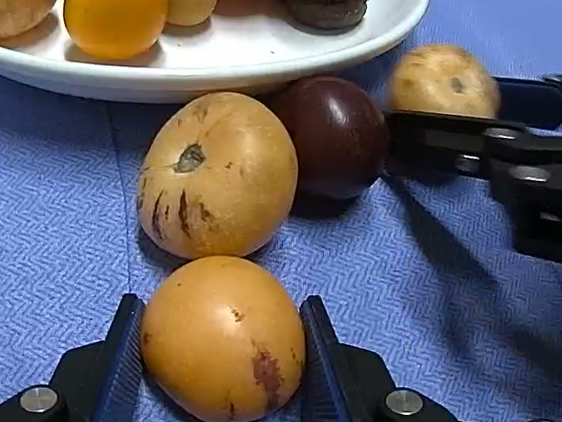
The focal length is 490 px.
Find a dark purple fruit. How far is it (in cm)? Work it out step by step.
Pixel: (337, 136)
Edge pixels: (316, 77), (350, 203)
Apparent size = sqrt((350 - 316)^2 + (203 - 77)^2) = 131 px
Actual size ≈ 3.9 cm
Depth = focal length * actual size / apparent size = 490 * 3.9 / 131 = 14.6 cm
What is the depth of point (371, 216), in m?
0.157
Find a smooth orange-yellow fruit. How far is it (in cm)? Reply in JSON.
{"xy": [223, 338], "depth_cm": 9.9}
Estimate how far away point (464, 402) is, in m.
0.120
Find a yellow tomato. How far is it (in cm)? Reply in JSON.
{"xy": [115, 5], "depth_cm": 15.1}
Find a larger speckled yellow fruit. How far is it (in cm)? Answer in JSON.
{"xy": [218, 175], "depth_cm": 12.0}
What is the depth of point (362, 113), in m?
0.136
